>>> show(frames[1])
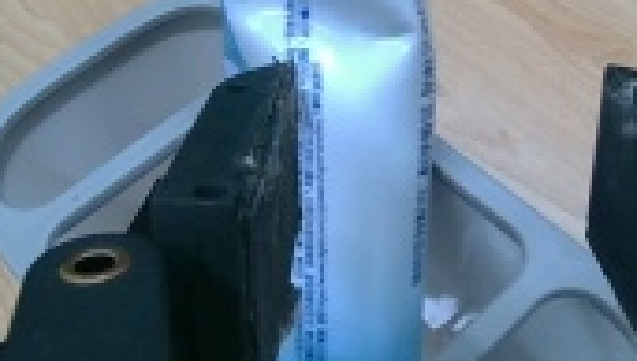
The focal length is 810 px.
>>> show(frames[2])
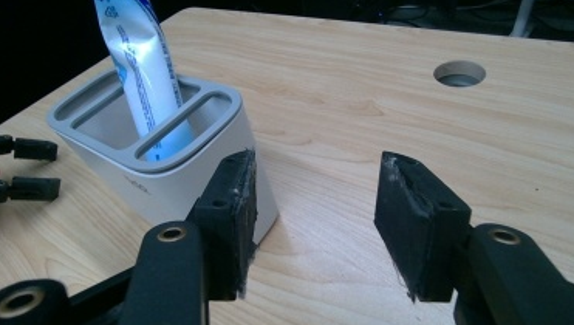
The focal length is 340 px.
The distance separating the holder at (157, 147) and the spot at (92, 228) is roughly 16.8 cm.
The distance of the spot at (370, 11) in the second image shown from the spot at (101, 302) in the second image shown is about 181.7 cm.
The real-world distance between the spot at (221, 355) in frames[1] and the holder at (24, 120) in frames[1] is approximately 12.1 cm.
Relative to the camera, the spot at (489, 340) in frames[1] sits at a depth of 13.7 cm.
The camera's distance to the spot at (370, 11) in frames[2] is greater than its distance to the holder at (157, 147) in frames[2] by 145.0 cm.
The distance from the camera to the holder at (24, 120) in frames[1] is 18.4 cm.
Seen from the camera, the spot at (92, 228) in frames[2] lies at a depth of 31.3 cm.
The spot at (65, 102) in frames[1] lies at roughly 18.8 cm from the camera.
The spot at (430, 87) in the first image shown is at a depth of 14.4 cm.
